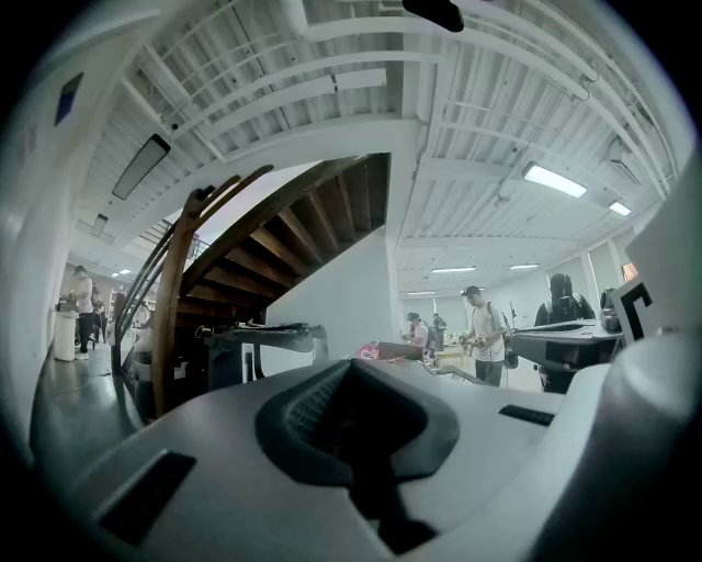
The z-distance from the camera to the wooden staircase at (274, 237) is 1.55 metres.
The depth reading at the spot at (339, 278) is 2.36 metres.
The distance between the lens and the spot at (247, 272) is 1.71 metres.
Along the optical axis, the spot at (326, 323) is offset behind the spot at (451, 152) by 0.90 metres.
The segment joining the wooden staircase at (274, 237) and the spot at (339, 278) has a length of 1.09 metres.
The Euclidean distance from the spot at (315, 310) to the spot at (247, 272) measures 1.03 metres.
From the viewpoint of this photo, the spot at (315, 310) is 2.29 metres away.
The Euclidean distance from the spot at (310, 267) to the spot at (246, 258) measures 1.04 metres.
